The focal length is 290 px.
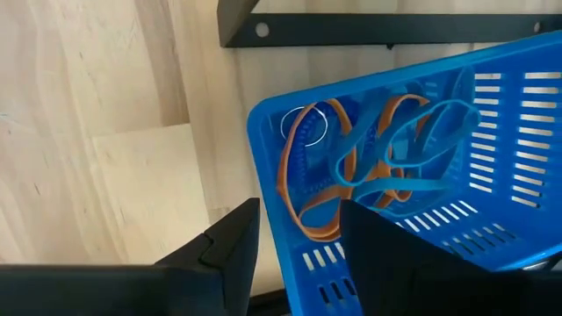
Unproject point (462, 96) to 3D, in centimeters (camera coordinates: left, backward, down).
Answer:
(-10.6, -16.3, -3.6)

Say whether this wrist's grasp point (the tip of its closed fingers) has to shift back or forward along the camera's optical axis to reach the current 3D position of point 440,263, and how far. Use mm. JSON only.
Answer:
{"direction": "back", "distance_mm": 50}

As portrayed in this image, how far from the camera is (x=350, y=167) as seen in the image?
15.3cm

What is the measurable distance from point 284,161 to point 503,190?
139 millimetres

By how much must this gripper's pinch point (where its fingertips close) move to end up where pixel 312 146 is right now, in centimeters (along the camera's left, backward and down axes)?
(-0.7, -4.5, -2.6)

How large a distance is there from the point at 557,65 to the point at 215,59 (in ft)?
0.517

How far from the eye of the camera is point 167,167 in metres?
0.145

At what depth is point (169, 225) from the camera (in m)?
0.155

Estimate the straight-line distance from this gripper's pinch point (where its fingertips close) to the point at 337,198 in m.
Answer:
0.065

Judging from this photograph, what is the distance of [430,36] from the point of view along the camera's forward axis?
0.157 meters

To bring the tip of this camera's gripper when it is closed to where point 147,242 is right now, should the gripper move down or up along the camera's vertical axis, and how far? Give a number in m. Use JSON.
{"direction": "down", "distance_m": 0.027}

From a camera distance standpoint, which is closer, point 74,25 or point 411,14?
point 74,25

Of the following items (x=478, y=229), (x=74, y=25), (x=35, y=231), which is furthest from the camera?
(x=478, y=229)

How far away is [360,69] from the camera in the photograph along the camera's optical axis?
154 mm

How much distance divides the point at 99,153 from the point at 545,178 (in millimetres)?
230

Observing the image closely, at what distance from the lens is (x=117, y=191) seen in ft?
0.469

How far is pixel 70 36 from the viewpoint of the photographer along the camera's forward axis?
11.8 cm

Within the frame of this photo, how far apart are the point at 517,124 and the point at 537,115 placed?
0.010 metres

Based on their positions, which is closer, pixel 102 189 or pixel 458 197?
pixel 102 189

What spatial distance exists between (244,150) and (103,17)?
0.085 meters

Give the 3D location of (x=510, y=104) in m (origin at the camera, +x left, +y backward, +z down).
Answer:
(-0.127, -0.155, -0.030)

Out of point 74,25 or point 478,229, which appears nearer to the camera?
point 74,25

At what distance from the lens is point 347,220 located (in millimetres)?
96

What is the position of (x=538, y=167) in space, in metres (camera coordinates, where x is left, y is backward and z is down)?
(-0.140, -0.152, 0.004)

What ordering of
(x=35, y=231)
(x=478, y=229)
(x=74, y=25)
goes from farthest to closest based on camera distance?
1. (x=478, y=229)
2. (x=35, y=231)
3. (x=74, y=25)

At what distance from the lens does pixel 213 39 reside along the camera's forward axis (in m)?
0.132

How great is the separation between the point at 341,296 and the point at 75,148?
14.9 centimetres
